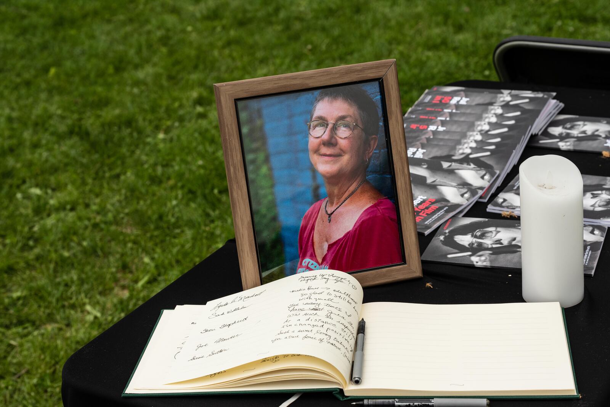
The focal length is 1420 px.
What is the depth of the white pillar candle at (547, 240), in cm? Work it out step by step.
Edges: (551, 154), (552, 301)
Real size across the line of sight ≈ 17.6 cm
Apparent size = √((552 - 551)² + (301 - 154)²) = 147 px
Distance from the camera = focal length × real size / apparent size = 1420 × 17.6 / 147 = 170.0 cm
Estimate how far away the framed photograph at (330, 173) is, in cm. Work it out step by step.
Edges: (335, 66), (366, 287)
Real size across the line of sight ≈ 28.5 cm
Apparent size = √((366 - 335)² + (287 - 66)²) = 223 px
Distance from the camera = focal length × real size / apparent size = 1420 × 28.5 / 223 = 181.5 cm
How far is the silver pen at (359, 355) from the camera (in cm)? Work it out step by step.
Edges: (362, 318), (355, 384)
Real size across the line of sight ≈ 7.7 cm
Apparent size = √((362 - 355)² + (384 - 318)²) = 66 px
Distance from the camera = focal length × real size / apparent size = 1420 × 7.7 / 66 = 165.7 cm
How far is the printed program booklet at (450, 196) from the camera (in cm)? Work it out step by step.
Edges: (409, 172), (498, 172)
Real size across the line of sight ≈ 12.7 cm
Apparent size = 498 - 409 = 89 px
Distance from the camera = focal length × real size / apparent size = 1420 × 12.7 / 89 = 202.6 cm
